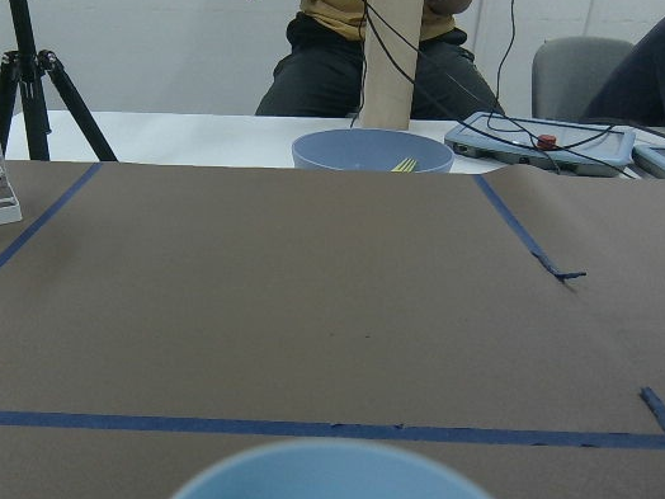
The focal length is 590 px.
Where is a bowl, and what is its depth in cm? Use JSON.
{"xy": [350, 147], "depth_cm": 79.6}
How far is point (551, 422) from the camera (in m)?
0.29
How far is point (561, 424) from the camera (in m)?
0.29
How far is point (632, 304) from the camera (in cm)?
39.7
